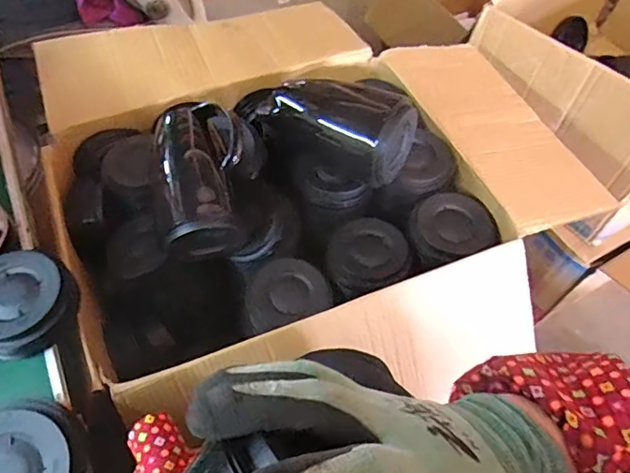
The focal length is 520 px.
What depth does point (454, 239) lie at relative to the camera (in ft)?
2.50

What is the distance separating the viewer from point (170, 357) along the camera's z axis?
0.79m

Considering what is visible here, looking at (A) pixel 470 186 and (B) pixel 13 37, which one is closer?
(A) pixel 470 186

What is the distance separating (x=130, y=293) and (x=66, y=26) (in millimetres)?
879

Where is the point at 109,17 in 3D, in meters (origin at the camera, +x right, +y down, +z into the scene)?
(-0.525, -0.558, 1.311)

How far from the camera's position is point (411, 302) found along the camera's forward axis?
0.70 meters

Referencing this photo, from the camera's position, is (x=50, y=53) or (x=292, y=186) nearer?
(x=292, y=186)

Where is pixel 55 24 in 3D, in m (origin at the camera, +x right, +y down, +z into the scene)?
(-0.646, -0.526, 1.276)

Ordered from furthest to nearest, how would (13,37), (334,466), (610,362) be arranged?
(13,37), (610,362), (334,466)

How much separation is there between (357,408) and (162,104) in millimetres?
770

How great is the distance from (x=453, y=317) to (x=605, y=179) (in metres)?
0.55

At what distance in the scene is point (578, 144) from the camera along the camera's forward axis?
3.416 ft

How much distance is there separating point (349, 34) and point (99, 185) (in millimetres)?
550

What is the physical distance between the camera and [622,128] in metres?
0.95

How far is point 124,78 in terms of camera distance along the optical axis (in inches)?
35.40

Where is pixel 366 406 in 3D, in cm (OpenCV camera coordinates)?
(2.3, 7.6, 23.5)

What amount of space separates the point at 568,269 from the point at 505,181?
1.255 ft

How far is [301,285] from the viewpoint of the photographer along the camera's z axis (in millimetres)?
759

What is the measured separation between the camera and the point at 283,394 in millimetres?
218

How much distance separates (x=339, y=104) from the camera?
0.78 meters

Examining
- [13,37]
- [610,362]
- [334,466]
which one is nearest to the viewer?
[334,466]

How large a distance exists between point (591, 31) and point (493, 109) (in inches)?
30.46

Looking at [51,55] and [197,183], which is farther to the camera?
[51,55]
